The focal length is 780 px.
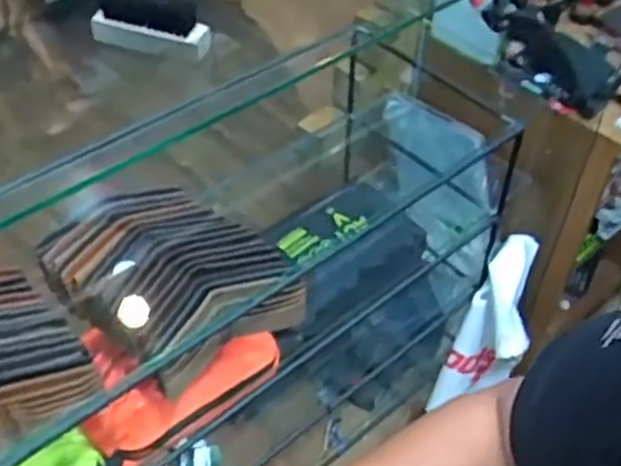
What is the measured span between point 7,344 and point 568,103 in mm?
940

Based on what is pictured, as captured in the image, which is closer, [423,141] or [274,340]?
[274,340]

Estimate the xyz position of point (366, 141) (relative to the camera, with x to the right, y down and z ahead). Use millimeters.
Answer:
(105, -171, 1460)

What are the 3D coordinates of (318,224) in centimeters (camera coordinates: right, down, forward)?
(1.4, -1.4, 127.5)

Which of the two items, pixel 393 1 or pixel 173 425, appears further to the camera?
pixel 393 1

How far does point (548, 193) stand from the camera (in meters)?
1.406

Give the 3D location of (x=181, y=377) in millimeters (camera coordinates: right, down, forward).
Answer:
(-156, 175, 954)

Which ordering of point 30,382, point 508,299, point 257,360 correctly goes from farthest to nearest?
1. point 508,299
2. point 257,360
3. point 30,382

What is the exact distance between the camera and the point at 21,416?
0.874 meters

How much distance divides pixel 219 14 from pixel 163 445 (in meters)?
2.084

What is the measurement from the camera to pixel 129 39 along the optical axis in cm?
67.1

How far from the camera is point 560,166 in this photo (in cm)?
137.2

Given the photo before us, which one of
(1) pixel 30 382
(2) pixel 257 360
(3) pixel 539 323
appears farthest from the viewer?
(3) pixel 539 323

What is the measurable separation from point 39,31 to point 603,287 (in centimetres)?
189.6

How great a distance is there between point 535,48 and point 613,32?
23.4 cm

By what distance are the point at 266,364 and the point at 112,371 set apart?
0.222 metres

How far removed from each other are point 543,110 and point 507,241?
22.9 centimetres

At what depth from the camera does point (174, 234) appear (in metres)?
1.037

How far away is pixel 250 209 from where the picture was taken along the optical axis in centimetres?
192.0

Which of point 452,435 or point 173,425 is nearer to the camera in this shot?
point 452,435

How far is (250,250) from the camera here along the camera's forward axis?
1008 mm

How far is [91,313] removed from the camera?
101.6 centimetres

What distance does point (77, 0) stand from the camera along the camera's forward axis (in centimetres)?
235.7
